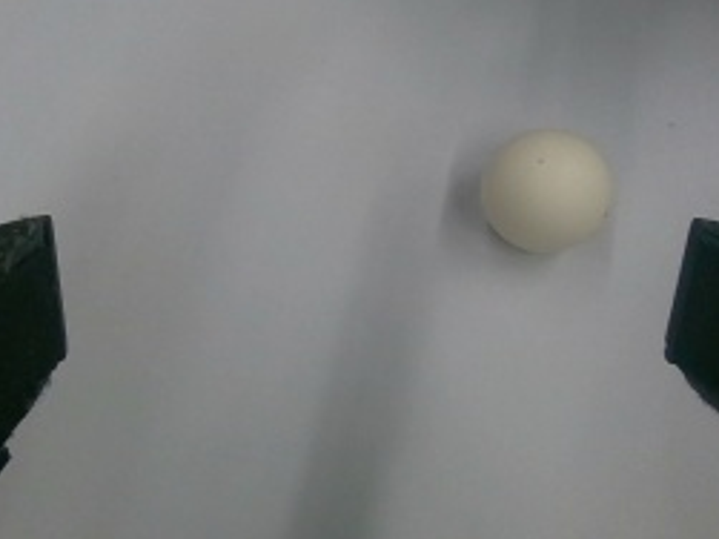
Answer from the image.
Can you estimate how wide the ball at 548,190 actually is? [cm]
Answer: 3.8 cm, roughly.
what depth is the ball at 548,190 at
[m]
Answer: Roughly 0.183 m from the viewpoint.
